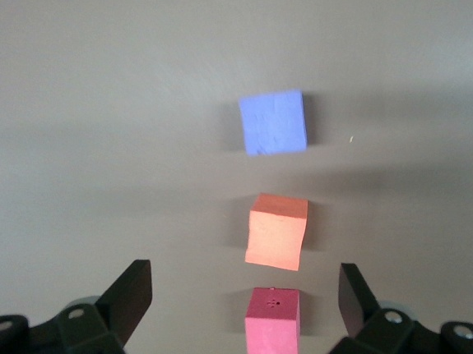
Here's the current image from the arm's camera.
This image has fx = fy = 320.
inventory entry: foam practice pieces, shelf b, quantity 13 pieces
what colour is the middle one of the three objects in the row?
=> orange
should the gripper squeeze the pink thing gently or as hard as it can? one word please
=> gently
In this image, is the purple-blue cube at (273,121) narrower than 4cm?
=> No
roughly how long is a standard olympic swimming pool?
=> an olympic swimming pool is 50 metres long.
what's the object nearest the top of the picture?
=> a blue cube
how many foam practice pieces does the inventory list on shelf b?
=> the inventory lists 13 pieces on shelf b.
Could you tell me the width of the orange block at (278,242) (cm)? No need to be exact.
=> Approximately 6cm
